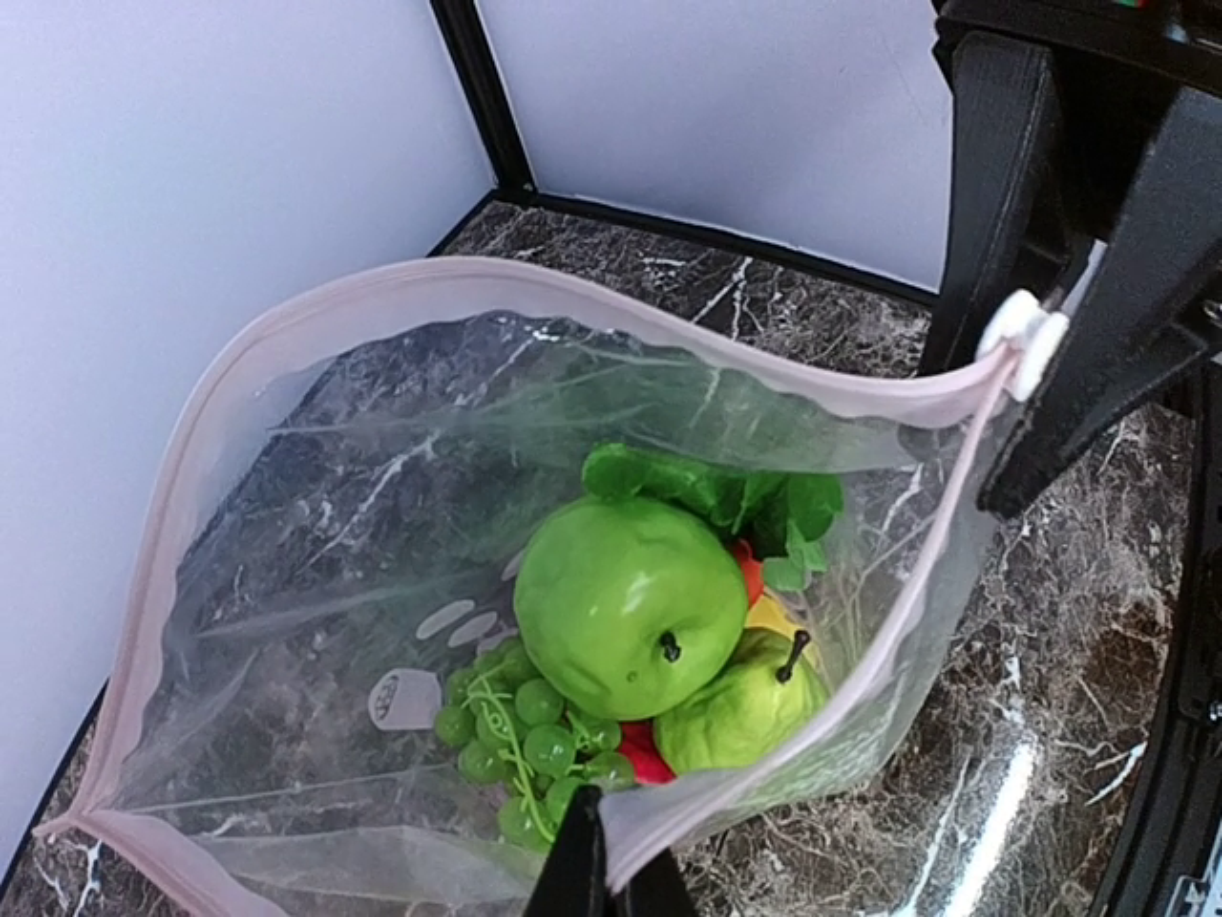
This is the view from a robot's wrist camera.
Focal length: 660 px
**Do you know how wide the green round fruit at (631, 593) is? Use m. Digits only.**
0.069

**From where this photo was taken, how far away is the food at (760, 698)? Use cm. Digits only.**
19.8

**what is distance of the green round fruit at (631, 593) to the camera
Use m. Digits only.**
0.188

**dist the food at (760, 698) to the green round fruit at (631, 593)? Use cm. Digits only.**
5.9

